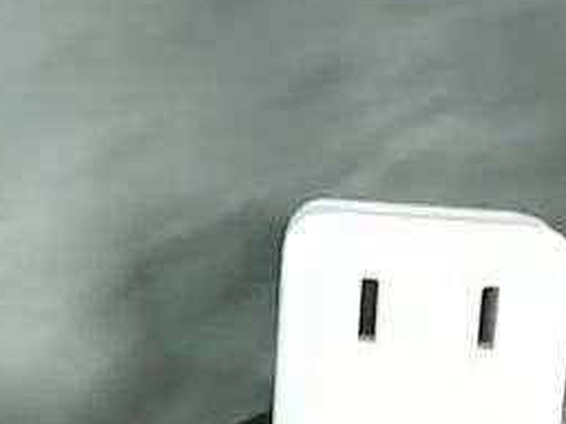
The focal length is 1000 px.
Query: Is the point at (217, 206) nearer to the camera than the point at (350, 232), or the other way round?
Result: point at (350, 232)
